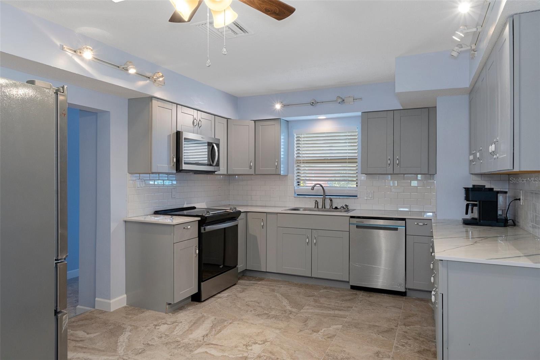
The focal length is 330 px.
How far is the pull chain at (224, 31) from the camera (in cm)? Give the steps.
Endpoints: (224, 9), (224, 55)
True span ≈ 19.9 cm
Span in the image = 55 - 9 = 46 px
Distance = focal length × true span / span in the image = 330 × 19.9 / 46 = 142.8 cm
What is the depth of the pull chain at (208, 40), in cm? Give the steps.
Endpoints: (208, 8), (208, 67)
True span ≈ 26.8 cm
Span in the image = 67 - 8 = 59 px
Distance = focal length × true span / span in the image = 330 × 26.8 / 59 = 149.9 cm
